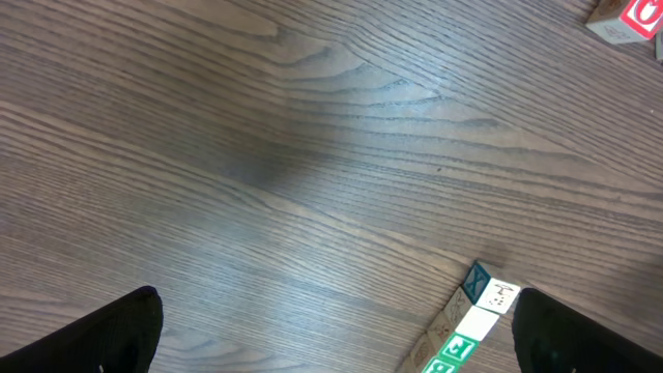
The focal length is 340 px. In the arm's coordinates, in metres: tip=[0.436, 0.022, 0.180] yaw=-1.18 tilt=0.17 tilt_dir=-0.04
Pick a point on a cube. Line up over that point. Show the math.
Cube: pixel (491, 291)
Where the gripper would land: (315, 162)
Error right in the image ≈ 0.149 m
Error up in the image ≈ -0.107 m
Image right, in the arm's axes = (cos(yaw), sin(yaw)) = (cos(-1.18), sin(-1.18)) = (0.381, -0.925)
Image up, in the arm's axes = (-sin(yaw), cos(yaw)) = (0.925, 0.381)
Move = error right × image right + error up × image up = 0.149 × (0.381, -0.925) + (-0.107) × (0.925, 0.381) = (-0.042, -0.179) m
New position = tip + move = (0.436, 0.022) + (-0.042, -0.179) = (0.394, -0.157) m
Distance to move = √((-0.042)² + (-0.179)²) = 0.184 m
Lined up before moving (within 0.02 m)? 0.184 ≥ 0.02, so no
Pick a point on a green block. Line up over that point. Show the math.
Green block: pixel (457, 351)
Where the gripper would land: (315, 162)
Error right in the image ≈ 0.128 m
Error up in the image ≈ -0.170 m
Image right, in the arm's axes = (cos(yaw), sin(yaw)) = (cos(-1.18), sin(-1.18)) = (0.381, -0.925)
Image up, in the arm's axes = (-sin(yaw), cos(yaw)) = (0.925, 0.381)
Move = error right × image right + error up × image up = 0.128 × (0.381, -0.925) + (-0.170) × (0.925, 0.381) = (-0.108, -0.183) m
New position = tip + move = (0.436, 0.022) + (-0.108, -0.183) = (0.328, -0.161) m
Distance to move = √((-0.108)² + (-0.183)²) = 0.212 m
Lined up before moving (within 0.02 m)? 0.212 ≥ 0.02, so no
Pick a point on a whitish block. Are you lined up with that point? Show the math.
Whitish block: pixel (472, 320)
Where the gripper would land: (315, 162)
Error right in the image ≈ 0.136 m
Error up in the image ≈ -0.136 m
Image right, in the arm's axes = (cos(yaw), sin(yaw)) = (cos(-1.18), sin(-1.18)) = (0.381, -0.925)
Image up, in the arm's axes = (-sin(yaw), cos(yaw)) = (0.925, 0.381)
Move = error right × image right + error up × image up = 0.136 × (0.381, -0.925) + (-0.136) × (0.925, 0.381) = (-0.074, -0.178) m
New position = tip + move = (0.436, 0.022) + (-0.074, -0.178) = (0.362, -0.156) m
Distance to move = √((-0.074)² + (-0.178)²) = 0.193 m
Lined up (within 0.02 m)? 0.193 ≥ 0.02, so no
